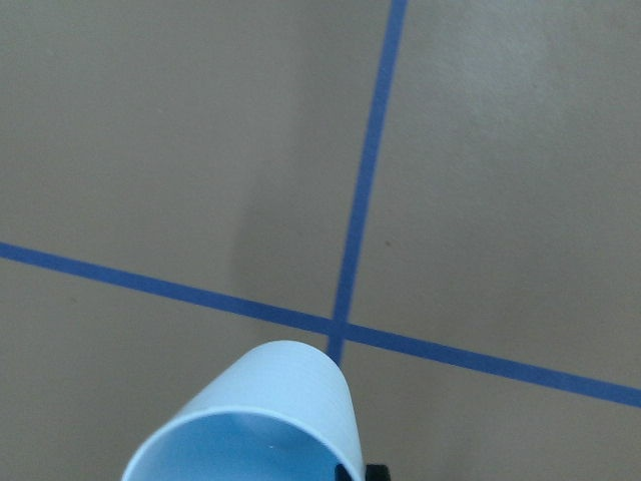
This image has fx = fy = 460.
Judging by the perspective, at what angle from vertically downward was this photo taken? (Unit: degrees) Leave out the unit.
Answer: 9
